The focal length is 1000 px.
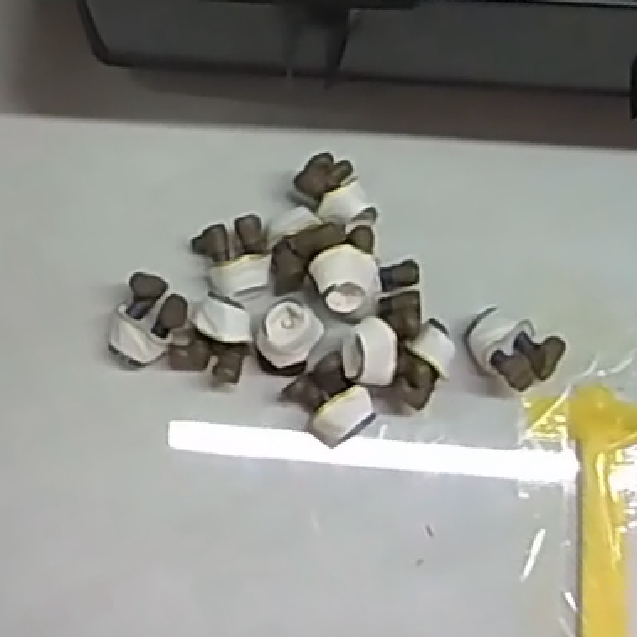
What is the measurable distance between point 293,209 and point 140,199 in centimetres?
5.8

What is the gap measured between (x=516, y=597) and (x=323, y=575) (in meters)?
0.067

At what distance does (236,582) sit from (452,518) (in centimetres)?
8.0

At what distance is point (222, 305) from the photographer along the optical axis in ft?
1.133

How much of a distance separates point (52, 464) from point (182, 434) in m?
0.048

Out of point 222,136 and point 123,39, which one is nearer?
point 123,39

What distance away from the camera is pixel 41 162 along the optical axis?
0.371 m

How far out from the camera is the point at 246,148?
1.255 feet

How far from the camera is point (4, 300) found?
1.168ft

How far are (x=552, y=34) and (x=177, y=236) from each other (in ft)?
0.507

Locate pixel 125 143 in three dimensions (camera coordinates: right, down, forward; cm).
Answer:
(-7.4, -6.7, 37.7)

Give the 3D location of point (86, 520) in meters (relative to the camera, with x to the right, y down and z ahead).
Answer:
(-0.083, 0.072, 0.350)

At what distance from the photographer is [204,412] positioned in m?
0.358

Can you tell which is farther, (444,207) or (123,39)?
(444,207)

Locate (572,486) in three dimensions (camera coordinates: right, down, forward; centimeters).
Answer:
(8.9, 6.0, 36.5)

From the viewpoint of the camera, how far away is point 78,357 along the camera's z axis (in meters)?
0.356

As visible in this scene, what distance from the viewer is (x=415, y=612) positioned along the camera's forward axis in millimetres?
354

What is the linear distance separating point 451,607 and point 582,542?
2.05 inches

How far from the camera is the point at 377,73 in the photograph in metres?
0.390

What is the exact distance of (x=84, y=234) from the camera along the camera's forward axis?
0.366 meters
